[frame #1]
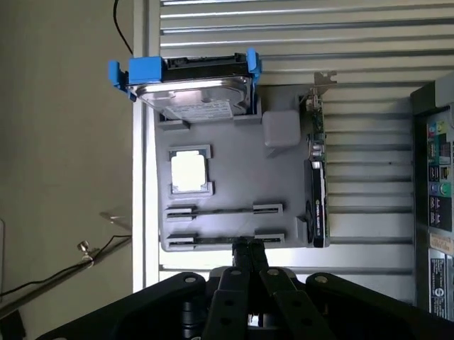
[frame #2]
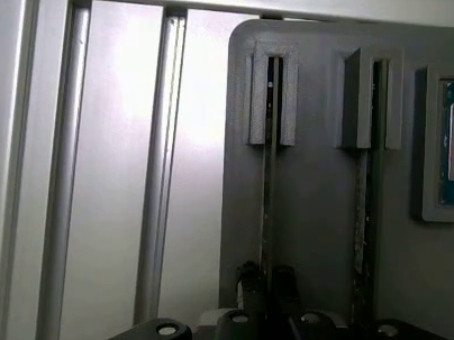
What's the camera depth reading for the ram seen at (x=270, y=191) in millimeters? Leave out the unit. 162
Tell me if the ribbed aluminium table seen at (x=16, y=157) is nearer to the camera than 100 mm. No.
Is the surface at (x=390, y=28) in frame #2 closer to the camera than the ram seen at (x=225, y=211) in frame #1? Yes.
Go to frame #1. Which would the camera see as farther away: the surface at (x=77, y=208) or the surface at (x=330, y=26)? surface at (x=77, y=208)
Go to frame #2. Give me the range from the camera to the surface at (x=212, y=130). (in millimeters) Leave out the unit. 178
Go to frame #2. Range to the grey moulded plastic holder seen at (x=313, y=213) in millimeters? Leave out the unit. 171
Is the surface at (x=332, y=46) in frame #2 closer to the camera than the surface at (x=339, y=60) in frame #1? Yes.
